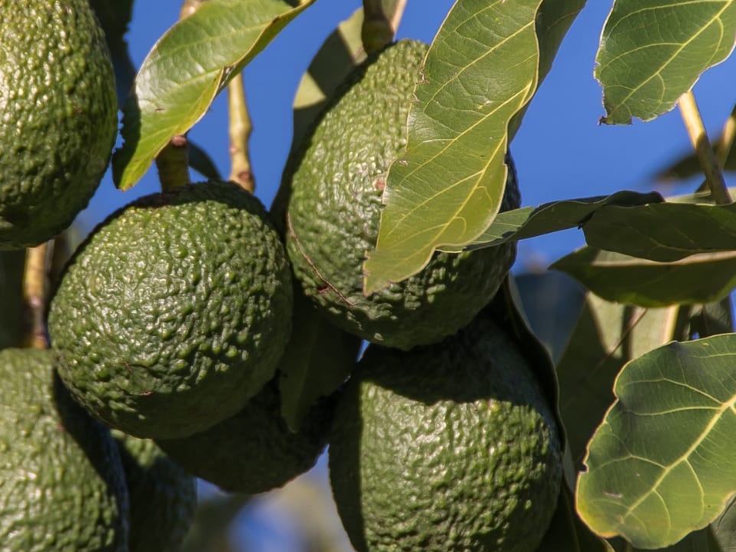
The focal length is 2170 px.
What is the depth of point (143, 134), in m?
0.680
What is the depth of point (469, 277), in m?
0.652
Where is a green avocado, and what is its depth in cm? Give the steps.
Pixel: (354, 212)
Opposite edges: (344, 82), (411, 345)
Apparent span = √((411 - 344)² + (345 - 82)²) = 271 px
True span ≈ 8.3 cm
Depth = focal length · true span / apparent span = 2170 · 8.3 / 271 = 66.5 cm
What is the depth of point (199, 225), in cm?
66.6
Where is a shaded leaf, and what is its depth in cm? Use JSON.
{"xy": [502, 67], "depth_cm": 62.6}
